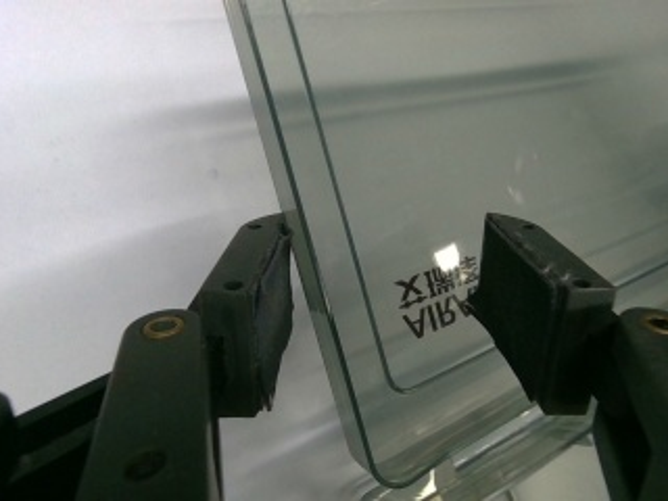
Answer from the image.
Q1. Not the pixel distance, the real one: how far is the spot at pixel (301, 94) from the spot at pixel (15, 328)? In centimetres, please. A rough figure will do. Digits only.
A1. 9

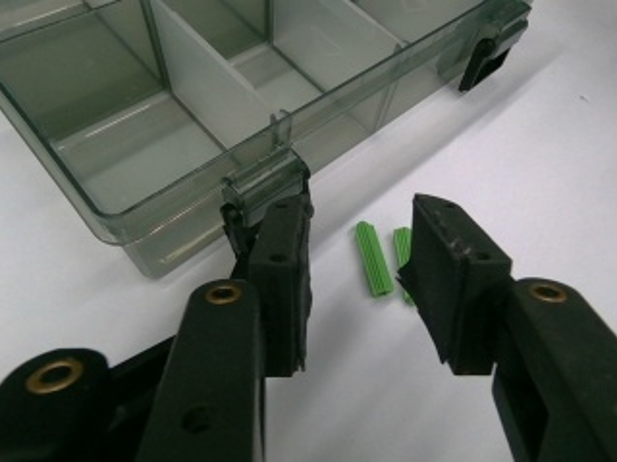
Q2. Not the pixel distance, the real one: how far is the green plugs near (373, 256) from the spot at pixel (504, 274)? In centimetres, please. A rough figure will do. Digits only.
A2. 7

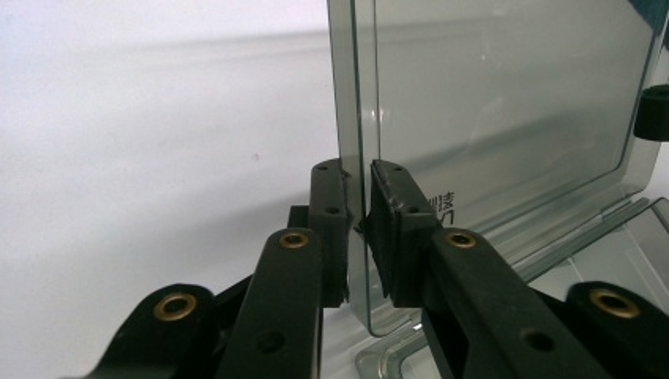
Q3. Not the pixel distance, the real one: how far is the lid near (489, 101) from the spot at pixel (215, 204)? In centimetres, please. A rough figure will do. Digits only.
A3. 14

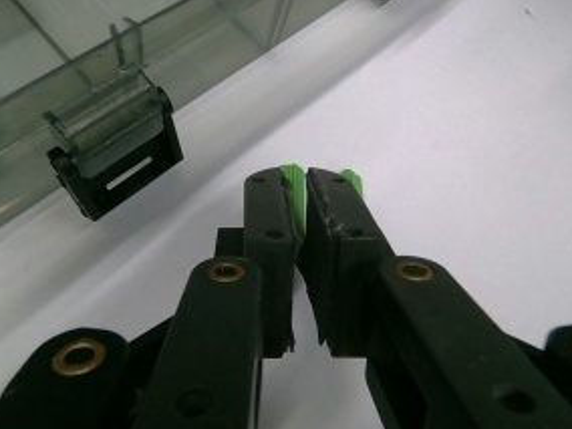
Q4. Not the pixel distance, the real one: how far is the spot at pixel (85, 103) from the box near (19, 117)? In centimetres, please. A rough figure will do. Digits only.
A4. 1

